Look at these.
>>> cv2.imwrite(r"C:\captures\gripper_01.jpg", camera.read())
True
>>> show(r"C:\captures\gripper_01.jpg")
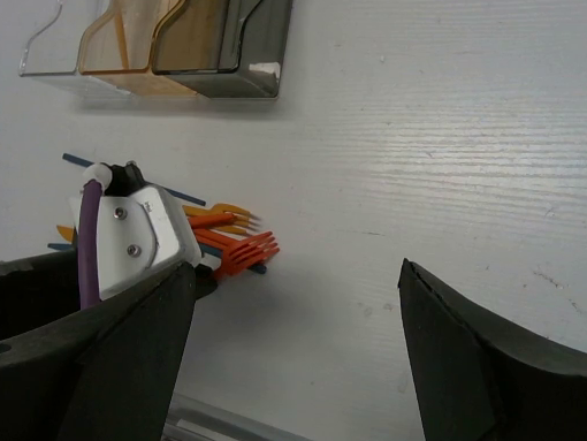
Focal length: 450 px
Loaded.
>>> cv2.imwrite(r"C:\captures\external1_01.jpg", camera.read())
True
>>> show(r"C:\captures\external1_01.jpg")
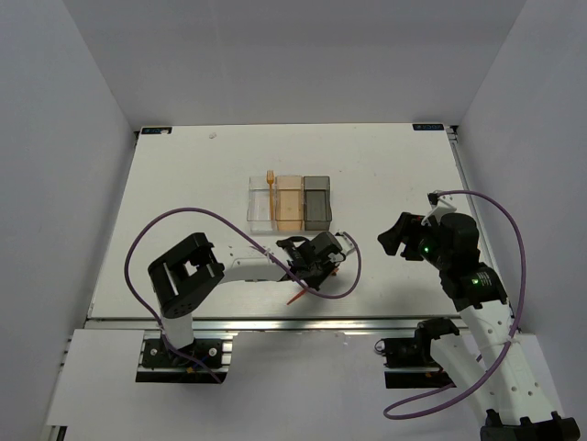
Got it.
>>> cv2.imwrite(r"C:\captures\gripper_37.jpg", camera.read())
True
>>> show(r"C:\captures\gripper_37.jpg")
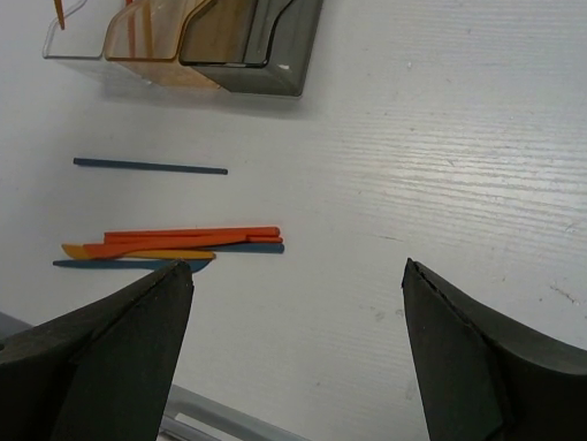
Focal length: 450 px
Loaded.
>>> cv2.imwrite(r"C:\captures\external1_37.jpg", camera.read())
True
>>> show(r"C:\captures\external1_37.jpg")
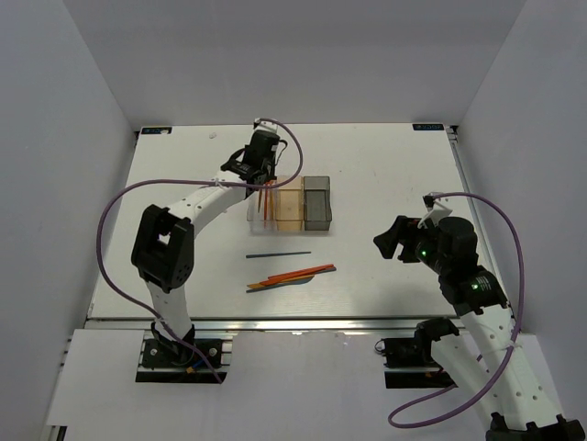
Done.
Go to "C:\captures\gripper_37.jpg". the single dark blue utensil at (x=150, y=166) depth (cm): 42.6
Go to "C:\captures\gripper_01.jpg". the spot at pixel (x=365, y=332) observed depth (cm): 31.6
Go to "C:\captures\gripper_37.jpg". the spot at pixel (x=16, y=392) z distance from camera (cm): 6.4
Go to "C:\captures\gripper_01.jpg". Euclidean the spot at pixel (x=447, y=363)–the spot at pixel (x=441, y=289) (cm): 2.2
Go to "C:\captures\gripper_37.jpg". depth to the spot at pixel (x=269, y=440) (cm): 33.9
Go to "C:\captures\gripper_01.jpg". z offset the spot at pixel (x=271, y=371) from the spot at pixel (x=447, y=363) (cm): 25.0
